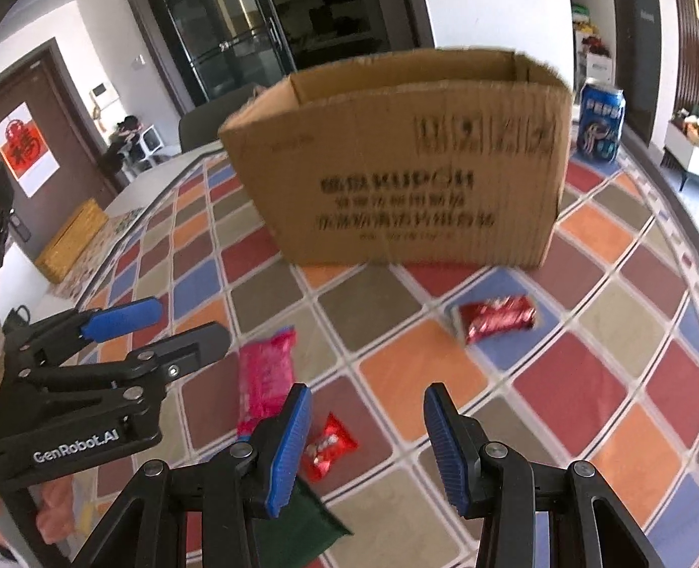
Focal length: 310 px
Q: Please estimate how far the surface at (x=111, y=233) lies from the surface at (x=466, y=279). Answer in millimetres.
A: 814 millimetres
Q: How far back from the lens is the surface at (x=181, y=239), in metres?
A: 0.422 metres
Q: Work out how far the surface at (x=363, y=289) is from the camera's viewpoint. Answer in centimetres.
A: 25.7 centimetres
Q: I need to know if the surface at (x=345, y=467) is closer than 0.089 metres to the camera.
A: no
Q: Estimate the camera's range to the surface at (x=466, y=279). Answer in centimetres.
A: 23.6 centimetres
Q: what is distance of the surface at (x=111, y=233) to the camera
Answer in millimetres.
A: 619 millimetres
